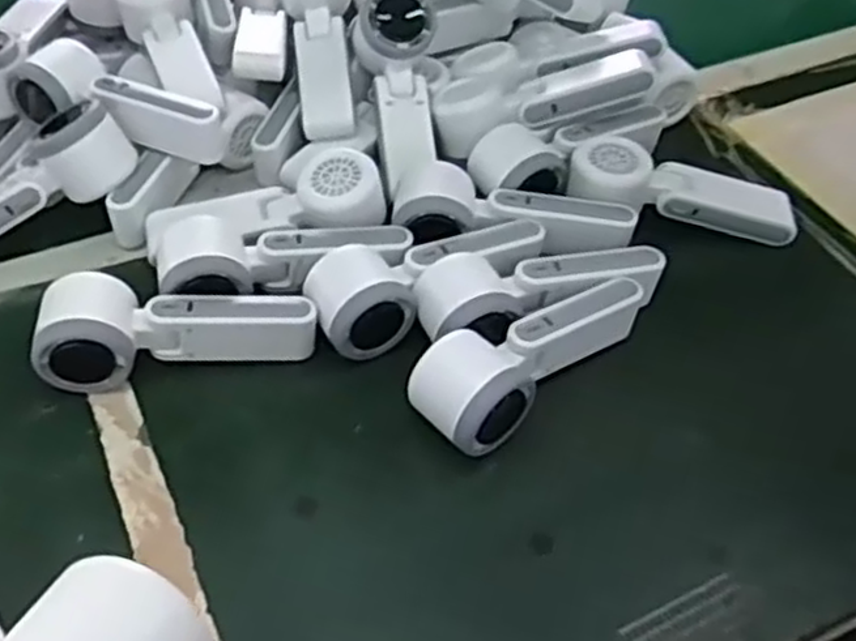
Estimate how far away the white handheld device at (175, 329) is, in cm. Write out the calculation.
Opposite edges: (33, 331), (316, 331)
True size ≈ 17.4 cm
Size in the image = 316 - 33 = 283 px
Focal length ≈ 900 px
Depth = focal length · true size / size in the image = 900 · 17.4 / 283 = 55.3 cm
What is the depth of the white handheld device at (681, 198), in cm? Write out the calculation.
Opposite edges: (568, 162), (796, 220)
True size ≈ 17.1 cm
Size in the image = √((796 - 568)² + (220 - 162)²) = 235 px
Depth = focal length · true size / size in the image = 900 · 17.1 / 235 = 65.5 cm
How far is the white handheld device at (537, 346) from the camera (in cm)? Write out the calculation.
Opposite edges: (441, 434), (624, 277)
True size ≈ 14.7 cm
Size in the image = √((624 - 441)² + (434 - 277)²) = 241 px
Depth = focal length · true size / size in the image = 900 · 14.7 / 241 = 54.9 cm
